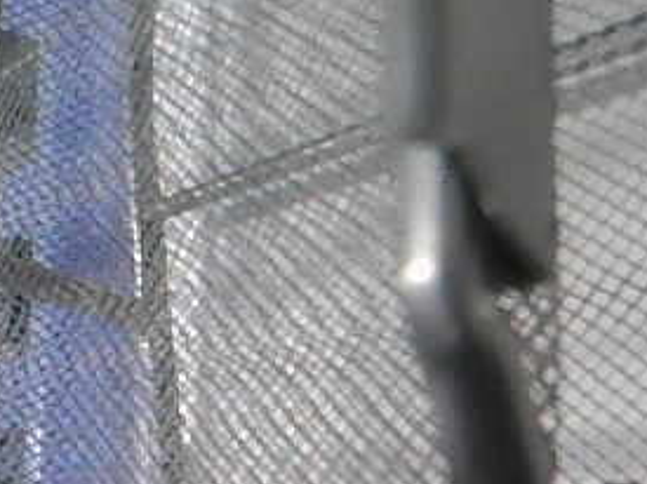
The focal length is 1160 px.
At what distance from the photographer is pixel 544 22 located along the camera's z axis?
0.072 metres

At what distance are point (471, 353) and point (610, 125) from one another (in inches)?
6.48

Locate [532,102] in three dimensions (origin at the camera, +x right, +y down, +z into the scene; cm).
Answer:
(1.3, -0.9, 7.0)

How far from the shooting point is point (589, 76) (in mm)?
227

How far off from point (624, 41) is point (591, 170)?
0.084 ft

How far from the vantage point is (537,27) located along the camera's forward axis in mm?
71

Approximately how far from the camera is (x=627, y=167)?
217 millimetres

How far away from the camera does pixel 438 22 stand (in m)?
0.067

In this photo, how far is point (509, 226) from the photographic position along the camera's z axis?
0.067 m

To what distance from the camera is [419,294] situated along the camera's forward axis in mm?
66

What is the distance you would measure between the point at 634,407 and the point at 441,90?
15.9 cm

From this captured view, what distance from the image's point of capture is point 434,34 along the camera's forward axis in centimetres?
6.7

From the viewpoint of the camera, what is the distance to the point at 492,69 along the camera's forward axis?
6.8 centimetres

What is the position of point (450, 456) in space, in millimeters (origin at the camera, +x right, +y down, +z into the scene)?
(8, 13, 70)

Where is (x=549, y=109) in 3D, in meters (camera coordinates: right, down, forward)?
(0.014, -0.008, 0.071)
